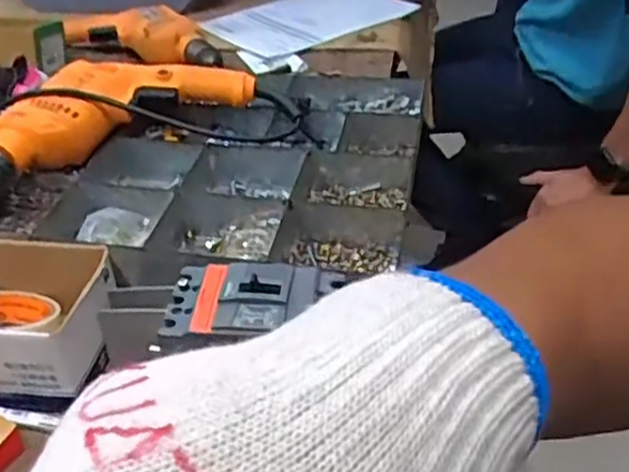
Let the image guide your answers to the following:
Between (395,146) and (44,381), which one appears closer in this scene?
(44,381)

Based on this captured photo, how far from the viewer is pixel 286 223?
0.645m

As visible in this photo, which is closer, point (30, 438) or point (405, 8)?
point (30, 438)

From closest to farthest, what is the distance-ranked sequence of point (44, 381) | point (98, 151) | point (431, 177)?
point (44, 381) → point (98, 151) → point (431, 177)

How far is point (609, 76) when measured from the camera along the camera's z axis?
3.821 feet

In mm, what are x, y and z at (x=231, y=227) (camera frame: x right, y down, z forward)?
(-74, -7, 646)

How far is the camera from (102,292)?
53.3 cm

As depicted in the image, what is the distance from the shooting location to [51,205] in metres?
0.701

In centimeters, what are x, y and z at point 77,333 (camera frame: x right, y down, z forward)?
(-16.8, 6.9, 50.6)

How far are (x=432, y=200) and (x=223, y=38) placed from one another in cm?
61.9

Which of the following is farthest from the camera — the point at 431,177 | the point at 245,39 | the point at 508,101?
the point at 431,177

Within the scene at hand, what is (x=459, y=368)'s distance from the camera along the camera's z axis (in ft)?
0.584

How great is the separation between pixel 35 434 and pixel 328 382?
402 millimetres

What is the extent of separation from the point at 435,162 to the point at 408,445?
138.2 cm

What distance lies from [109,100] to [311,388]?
1.990 feet

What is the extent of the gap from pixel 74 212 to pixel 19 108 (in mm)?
116

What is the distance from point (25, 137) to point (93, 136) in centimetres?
6.4

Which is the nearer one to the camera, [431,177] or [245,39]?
[245,39]

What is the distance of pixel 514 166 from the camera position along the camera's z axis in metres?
1.354

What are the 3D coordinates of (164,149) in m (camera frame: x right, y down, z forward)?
(-0.154, -0.088, 0.734)

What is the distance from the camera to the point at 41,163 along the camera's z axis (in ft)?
2.310

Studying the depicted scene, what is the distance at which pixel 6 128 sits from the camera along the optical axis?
690 millimetres

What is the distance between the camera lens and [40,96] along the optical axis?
2.304ft
